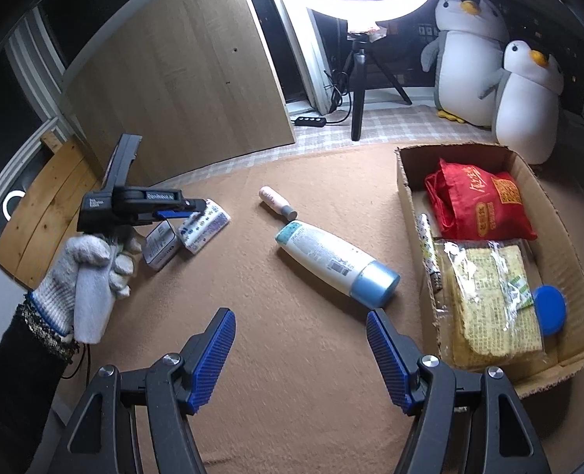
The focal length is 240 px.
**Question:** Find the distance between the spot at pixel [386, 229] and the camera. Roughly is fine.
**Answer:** About 263 mm.

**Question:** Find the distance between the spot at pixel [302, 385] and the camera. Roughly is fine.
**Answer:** About 191 mm.

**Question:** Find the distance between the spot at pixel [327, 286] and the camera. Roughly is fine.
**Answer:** About 245 mm.

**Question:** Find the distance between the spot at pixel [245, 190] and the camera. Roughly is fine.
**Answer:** About 389 mm.

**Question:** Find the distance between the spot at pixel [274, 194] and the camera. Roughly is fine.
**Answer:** About 332 mm.

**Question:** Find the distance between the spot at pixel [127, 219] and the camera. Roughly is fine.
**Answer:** About 228 mm.

